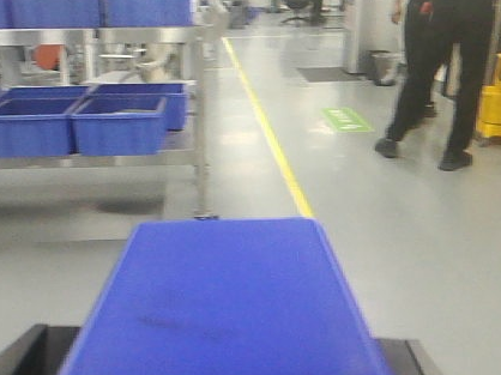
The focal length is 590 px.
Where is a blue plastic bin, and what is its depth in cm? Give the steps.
Location: (112, 126)
Endpoints: (74, 125), (166, 125)
Apparent size = 166 - 74 = 92 px
Actual size ≈ 34.7 cm
Distance from the camera = focal length * actual size / apparent size = 590 * 34.7 / 92 = 222.5 cm
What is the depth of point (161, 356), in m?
0.081
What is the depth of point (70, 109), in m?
2.372
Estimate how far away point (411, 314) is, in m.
1.928
